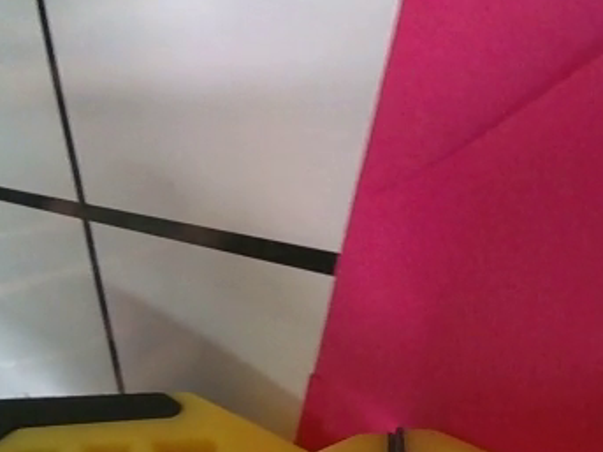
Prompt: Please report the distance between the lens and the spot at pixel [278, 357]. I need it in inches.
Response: 4.9

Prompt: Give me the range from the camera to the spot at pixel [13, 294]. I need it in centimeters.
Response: 20.8

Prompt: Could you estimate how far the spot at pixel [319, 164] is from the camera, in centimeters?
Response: 10.3

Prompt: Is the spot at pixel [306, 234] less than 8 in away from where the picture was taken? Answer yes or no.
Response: yes

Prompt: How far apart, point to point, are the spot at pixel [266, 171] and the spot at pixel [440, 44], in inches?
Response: 1.6

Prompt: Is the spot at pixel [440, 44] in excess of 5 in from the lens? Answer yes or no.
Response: no

